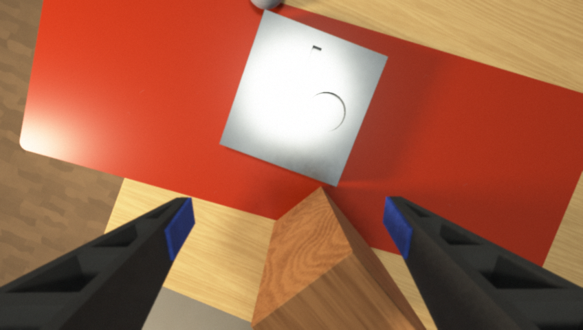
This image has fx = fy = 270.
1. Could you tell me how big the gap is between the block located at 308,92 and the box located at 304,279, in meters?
0.011 m
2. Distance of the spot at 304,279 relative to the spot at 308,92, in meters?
0.199 m
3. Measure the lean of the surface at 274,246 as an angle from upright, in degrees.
0 deg
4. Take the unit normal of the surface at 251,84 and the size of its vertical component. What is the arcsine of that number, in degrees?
90 deg
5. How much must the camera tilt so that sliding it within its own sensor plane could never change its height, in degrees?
7 deg
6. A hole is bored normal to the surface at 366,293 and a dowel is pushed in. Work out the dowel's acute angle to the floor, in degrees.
90 deg
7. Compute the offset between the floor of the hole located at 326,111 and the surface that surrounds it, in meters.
0.012 m
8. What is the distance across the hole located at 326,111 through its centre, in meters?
0.044 m
